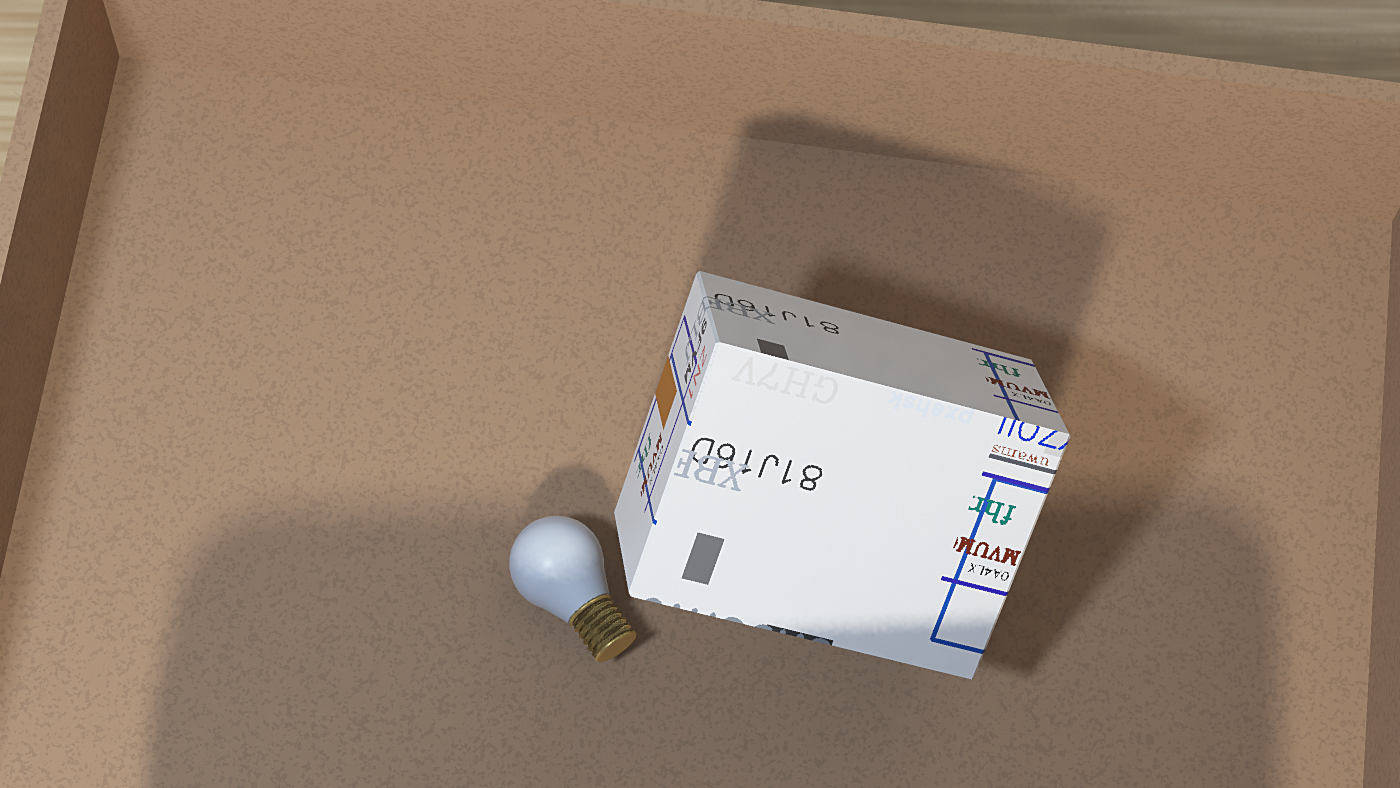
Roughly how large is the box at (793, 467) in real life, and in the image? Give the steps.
True size ≈ 10.9 cm
Endpoints: (643, 427), (1032, 531)
Size in the image = √((1032 − 643)² + (531 − 427)²) = 403 px
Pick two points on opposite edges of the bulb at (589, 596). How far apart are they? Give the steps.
True size ≈ 4.3 cm
Endpoints: (523, 529), (633, 640)
Size in the image = √((633 − 523)² + (640 − 529)²) = 156 px
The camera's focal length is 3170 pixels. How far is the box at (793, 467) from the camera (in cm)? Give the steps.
Distance from the camera = focal length × true size ÷ size in the image = 3170 × 10.9 ÷ 403 = 85.7 cm
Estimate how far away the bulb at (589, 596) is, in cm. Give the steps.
Distance from the camera = focal length × true size ÷ size in the image = 3170 × 4.3 ÷ 156 = 87.4 cm
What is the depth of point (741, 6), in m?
0.89
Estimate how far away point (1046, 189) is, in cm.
95.2
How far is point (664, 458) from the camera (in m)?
0.83
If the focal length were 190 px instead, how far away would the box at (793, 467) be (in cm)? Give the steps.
Distance from the camera = focal length × true size ÷ size in the image = 190 × 10.9 ÷ 403 = 5.1 cm
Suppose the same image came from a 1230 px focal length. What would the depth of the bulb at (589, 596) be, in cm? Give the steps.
Distance from the camera = focal length × true size ÷ size in the image = 1230 × 4.3 ÷ 156 = 33.9 cm
